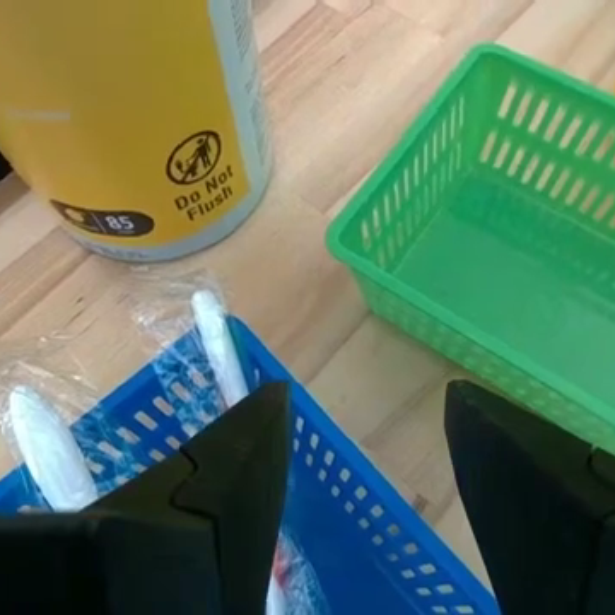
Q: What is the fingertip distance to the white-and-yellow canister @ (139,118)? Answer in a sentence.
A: The straight-line distance between the gripper tips and the white-and-yellow canister @ (139,118) is 11.7cm.
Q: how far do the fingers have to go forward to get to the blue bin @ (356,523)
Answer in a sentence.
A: For the fingertips to be even with the blue bin @ (356,523), the arm must advance 4.8cm.
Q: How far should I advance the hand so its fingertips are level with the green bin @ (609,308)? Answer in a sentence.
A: The along-axis distance from the fingertips to the green bin @ (609,308) works out to 12.0cm.
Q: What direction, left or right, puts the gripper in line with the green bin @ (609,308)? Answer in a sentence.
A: Relative to the gripper, the green bin @ (609,308) is on the right.
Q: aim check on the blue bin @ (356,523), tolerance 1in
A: No.
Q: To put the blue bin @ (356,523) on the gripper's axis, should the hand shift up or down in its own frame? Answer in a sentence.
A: To aim directly at the blue bin @ (356,523), the end effector must shift, in its own frame, down.
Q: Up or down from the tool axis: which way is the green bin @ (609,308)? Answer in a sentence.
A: For pointing at the green bin @ (609,308), the required vertical shift in the tool frame is down.
